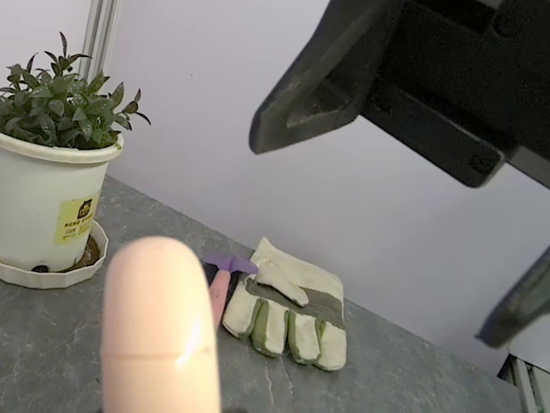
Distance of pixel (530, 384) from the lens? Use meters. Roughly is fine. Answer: It's roughly 0.72 meters from the lens.
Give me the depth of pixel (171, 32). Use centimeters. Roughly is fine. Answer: 80 centimeters, roughly.
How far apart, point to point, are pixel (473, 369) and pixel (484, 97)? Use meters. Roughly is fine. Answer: roughly 0.58 meters
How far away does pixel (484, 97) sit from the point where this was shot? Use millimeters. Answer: About 178 millimeters.
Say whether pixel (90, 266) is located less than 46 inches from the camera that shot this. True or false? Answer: True
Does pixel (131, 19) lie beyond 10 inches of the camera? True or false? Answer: True
